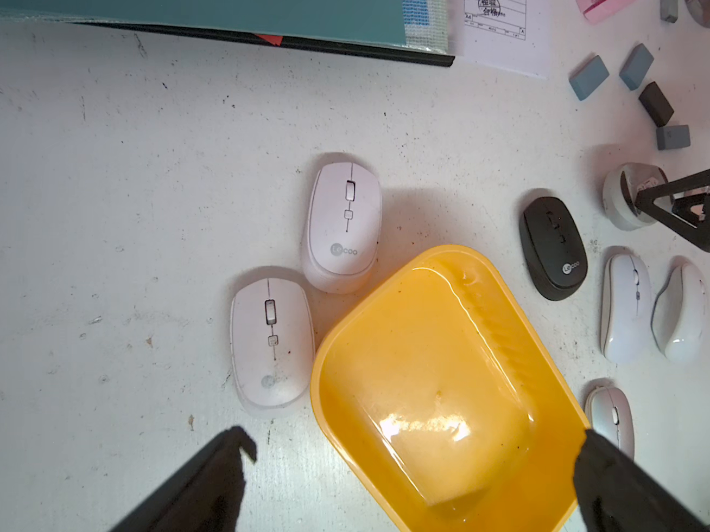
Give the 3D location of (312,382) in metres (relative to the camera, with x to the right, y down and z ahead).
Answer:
(-0.025, 0.071, 0.249)

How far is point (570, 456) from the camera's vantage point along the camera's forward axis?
311mm

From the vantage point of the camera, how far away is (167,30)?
0.914ft

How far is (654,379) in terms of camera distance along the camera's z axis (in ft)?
1.28

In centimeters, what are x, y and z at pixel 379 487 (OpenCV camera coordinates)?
(2.0, 14.7, 26.6)

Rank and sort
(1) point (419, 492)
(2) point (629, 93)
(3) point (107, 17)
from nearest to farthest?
(3) point (107, 17), (1) point (419, 492), (2) point (629, 93)

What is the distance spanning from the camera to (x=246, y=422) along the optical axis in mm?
304

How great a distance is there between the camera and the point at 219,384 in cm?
29.9

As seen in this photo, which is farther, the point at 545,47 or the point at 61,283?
the point at 545,47

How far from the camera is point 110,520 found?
288mm

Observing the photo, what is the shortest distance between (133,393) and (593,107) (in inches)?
19.39

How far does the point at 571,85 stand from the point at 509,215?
15.6 centimetres

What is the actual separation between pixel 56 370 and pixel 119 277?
67mm

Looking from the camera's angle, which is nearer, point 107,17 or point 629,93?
point 107,17

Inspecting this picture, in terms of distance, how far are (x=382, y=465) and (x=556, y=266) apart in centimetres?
23.2

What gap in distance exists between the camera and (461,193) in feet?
1.09

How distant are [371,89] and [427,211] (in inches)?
4.39

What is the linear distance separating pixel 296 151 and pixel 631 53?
0.40 m

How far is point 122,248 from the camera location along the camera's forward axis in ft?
0.93

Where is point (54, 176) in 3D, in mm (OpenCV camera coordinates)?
(-198, -57, 274)

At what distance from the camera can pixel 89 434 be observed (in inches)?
11.18

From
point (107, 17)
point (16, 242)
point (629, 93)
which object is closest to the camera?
point (107, 17)

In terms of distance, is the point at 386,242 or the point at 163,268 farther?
the point at 386,242
